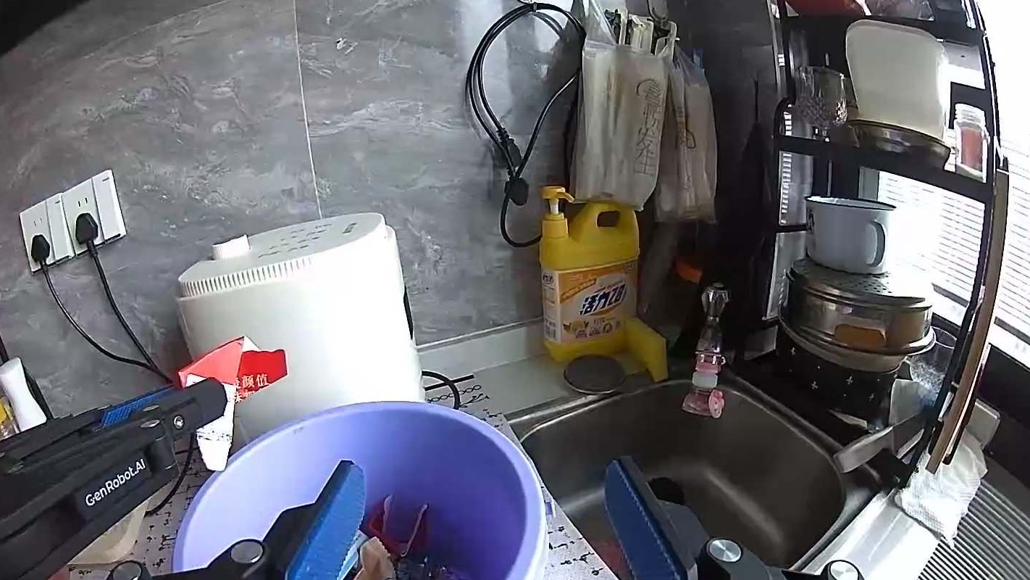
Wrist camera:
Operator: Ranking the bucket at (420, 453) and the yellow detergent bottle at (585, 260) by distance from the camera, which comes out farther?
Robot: yellow detergent bottle
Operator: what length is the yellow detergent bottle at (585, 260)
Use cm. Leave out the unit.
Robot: 20.8
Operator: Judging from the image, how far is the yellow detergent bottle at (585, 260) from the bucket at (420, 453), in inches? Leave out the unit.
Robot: 14.6
